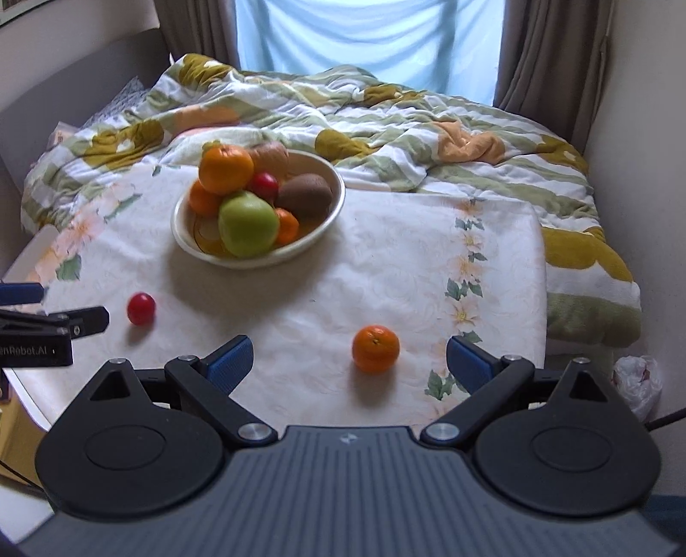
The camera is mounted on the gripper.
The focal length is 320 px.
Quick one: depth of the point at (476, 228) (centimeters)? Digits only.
35
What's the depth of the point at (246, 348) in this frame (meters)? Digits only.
0.12
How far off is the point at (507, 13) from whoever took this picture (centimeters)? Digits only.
84
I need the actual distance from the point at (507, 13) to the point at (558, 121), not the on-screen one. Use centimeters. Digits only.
50
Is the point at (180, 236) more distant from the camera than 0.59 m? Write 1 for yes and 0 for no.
0
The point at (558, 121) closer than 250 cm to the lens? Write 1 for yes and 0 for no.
1
